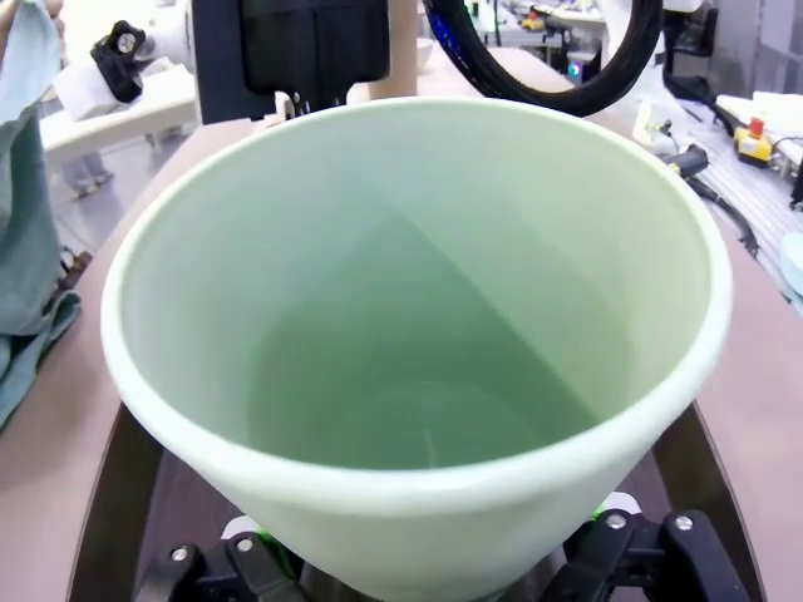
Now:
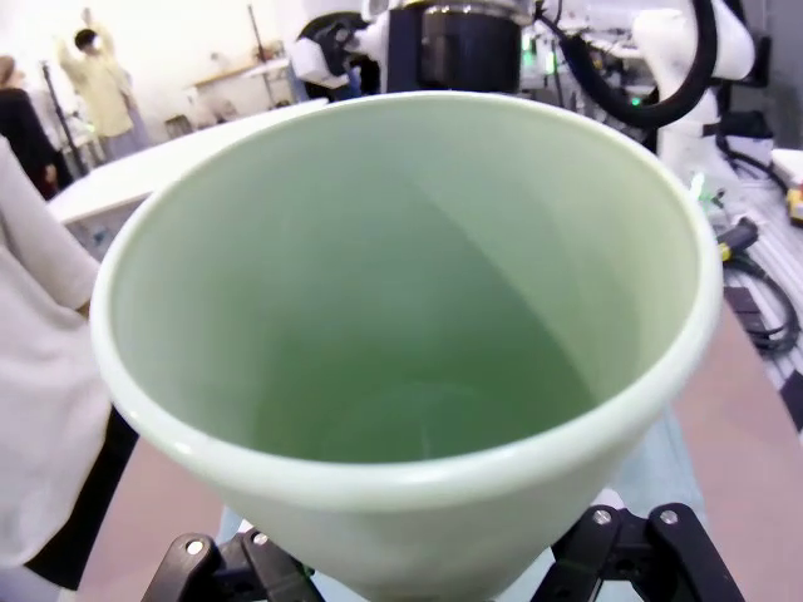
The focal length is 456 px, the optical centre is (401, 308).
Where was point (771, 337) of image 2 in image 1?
hidden
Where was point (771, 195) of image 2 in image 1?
[717, 135]
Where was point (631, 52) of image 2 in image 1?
[575, 14]
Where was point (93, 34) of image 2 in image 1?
out of view
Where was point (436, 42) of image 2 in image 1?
out of view
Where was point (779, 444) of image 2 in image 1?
[771, 308]
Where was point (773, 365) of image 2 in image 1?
hidden
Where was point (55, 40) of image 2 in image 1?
out of view
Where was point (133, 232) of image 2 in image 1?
on the gripper
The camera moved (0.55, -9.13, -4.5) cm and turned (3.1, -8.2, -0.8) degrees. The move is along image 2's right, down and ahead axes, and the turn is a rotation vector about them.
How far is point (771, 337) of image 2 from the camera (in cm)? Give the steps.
In image 1: hidden, so can't triangulate
Depth by eye ≈ 50.0 cm
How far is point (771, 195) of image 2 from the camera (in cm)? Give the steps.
In image 1: (717, 135)
Lens distortion: too large to triangulate
Depth by eye ≈ 79.9 cm
